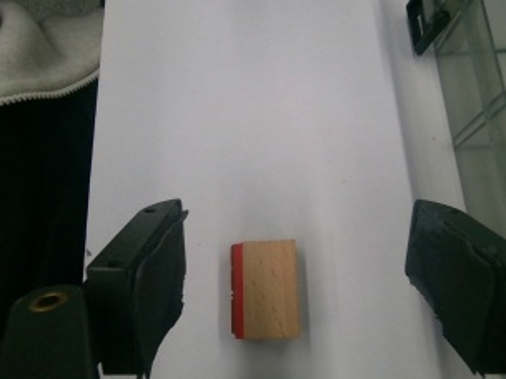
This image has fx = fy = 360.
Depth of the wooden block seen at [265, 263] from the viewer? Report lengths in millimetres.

Approximately 136 millimetres.

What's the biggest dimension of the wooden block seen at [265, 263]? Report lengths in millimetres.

Approximately 35 millimetres.

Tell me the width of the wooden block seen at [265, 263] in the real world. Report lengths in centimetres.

Approximately 2.3 centimetres.

